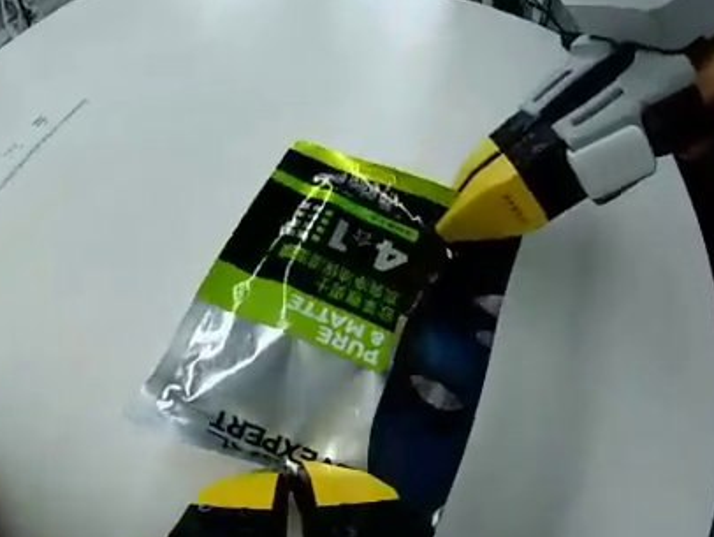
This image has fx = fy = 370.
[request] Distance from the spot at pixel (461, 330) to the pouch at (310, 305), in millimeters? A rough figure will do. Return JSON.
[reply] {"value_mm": 63}
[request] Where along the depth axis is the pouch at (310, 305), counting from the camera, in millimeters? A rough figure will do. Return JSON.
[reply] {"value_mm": 139}
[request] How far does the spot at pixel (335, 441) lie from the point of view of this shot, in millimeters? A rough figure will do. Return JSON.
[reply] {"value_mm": 118}
